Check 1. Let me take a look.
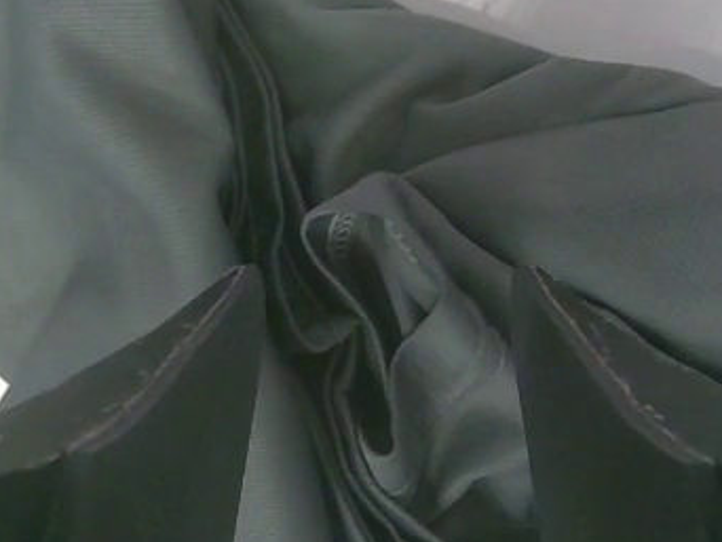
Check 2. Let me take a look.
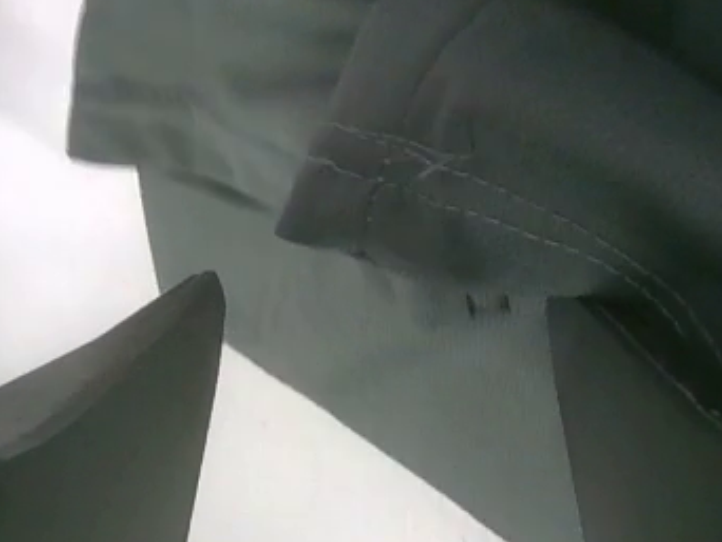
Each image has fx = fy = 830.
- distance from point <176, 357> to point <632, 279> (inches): 2.6
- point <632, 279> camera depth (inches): 4.7
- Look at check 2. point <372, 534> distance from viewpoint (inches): 11.1
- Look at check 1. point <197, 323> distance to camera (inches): 4.6
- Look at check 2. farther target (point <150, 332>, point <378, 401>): point <378, 401>
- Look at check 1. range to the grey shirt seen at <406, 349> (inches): 7.6
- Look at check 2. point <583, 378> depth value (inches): 5.0
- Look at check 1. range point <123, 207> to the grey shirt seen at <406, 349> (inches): 2.8
